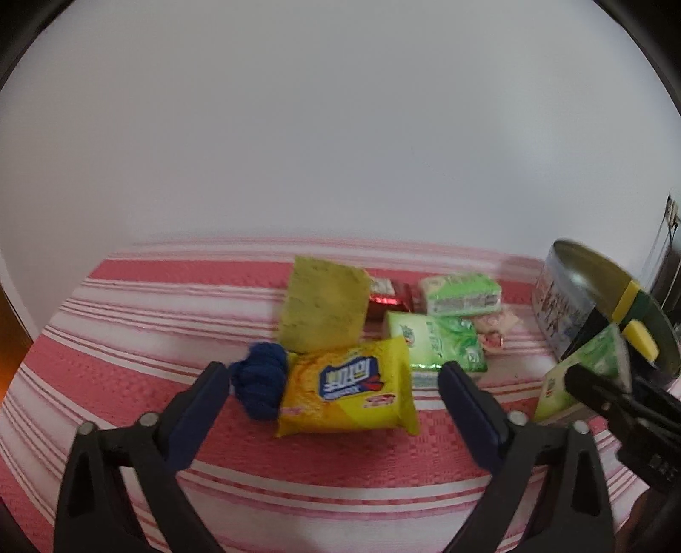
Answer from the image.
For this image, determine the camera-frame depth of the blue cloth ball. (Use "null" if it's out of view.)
~152 millimetres

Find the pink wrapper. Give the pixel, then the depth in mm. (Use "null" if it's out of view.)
(494, 326), 199 millimetres

